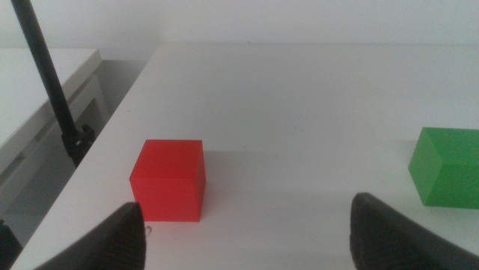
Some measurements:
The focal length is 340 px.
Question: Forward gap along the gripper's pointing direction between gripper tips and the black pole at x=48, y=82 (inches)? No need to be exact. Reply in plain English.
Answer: The black pole at x=48, y=82 lies ahead of the gripper tips, along the gripper axis, by 13 inches.

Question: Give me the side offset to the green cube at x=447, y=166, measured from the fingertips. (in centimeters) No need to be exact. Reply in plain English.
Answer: Laterally, the green cube at x=447, y=166 lies away from the gripper tips by 16 centimeters to the right.

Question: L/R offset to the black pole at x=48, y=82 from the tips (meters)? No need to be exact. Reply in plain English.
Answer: In the left-right direction, the black pole at x=48, y=82 is displaced from the claw by 0.25 meters to the left.

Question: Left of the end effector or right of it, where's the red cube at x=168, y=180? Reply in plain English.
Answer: Aligning the TCP with the red cube at x=168, y=180 requires a shift to the left.

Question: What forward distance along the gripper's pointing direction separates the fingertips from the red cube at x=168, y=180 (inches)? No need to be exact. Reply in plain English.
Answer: Only counting the approach direction, the red cube at x=168, y=180 is forward of the fingertip plane by 5 inches.

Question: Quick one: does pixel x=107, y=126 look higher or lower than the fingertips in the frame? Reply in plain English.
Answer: Pixel x=107, y=126 is higher in the frame.

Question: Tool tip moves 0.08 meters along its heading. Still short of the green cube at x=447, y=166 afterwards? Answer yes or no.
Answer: Yes

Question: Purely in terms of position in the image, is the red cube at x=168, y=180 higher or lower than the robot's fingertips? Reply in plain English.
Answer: The red cube at x=168, y=180 is higher in the image.

